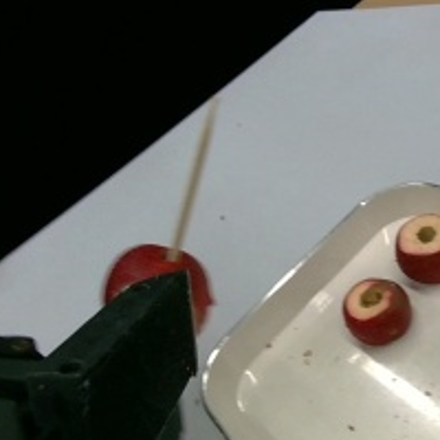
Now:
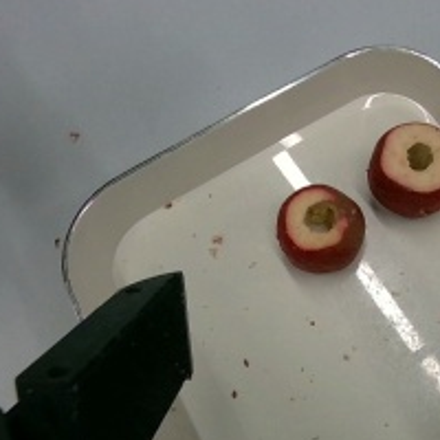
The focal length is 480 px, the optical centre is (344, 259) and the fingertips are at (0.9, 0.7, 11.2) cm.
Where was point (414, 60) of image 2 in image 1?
[405, 189]
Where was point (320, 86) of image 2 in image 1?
[351, 230]
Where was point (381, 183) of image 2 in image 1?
[406, 261]
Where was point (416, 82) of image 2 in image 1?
[413, 202]
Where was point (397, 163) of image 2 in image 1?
[411, 244]
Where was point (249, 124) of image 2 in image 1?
[309, 271]
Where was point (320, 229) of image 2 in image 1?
[373, 304]
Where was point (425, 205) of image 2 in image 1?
out of view
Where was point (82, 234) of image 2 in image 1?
[211, 383]
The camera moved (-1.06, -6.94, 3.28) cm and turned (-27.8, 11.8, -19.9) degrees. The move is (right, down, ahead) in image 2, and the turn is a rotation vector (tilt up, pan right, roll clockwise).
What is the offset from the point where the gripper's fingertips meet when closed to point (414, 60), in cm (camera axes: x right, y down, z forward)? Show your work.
Match in image 1: (405, 189)
Lens distortion: small
Without the rotation = (405, 189) rotated by (27.8, -11.8, 19.9) degrees = (379, -69)
Parallax in y = -69 - 60 = -129 px
Pixels from centre = -69 - 259 = -328 px
Depth = (focal length * move down - pixels from centre * move ahead) / parallax = (480 * (-6.94) - (-328) * 3.28) / (-129) = (-3331.2 - (-1075.84)) / (-129) = -2255.36 / (-129) = 17.5 cm
Right of the camera = (x - centre x) * depth / focal length = (414 - 344) * 17.5 / 480 = 2.6 cm
Down from the camera = (y - centre y) * depth / focal length = (60 - 259) * 17.5 / 480 = -7.3 cm
From the fingertips = (right, down, depth) - fingertips = (2.6, -7.3, 17.5) - (0.9, 0.7, 11.2) = (1.7, -8.0, 6.3) cm
Would closing now pinch that exact spot? no
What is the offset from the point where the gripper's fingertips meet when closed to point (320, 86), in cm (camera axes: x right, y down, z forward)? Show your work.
Match in image 1: (351, 230)
Lens distortion: small
Without the rotation = (351, 230) rotated by (27.8, -11.8, 19.9) degrees = (301, -45)
Parallax in y = -45 - 86 = -131 px
Pixels from centre = -45 - 259 = -304 px
Depth = (focal length * move down - pixels from centre * move ahead) / parallax = (480 * (-6.94) - (-304) * 3.28) / (-131) = (-3331.2 - (-997.12)) / (-131) = -2334.08 / (-131) = 17.8 cm
Right of the camera = (x - centre x) * depth / focal length = (320 - 344) * 17.8 / 480 = -0.9 cm
Down from the camera = (y - centre y) * depth / focal length = (86 - 259) * 17.8 / 480 = -6.4 cm
From the fingertips = (right, down, depth) - fingertips = (-0.9, -6.4, 17.8) - (0.9, 0.7, 11.2) = (-1.8, -7.1, 6.6) cm
Would closing now pinch that exact spot? no
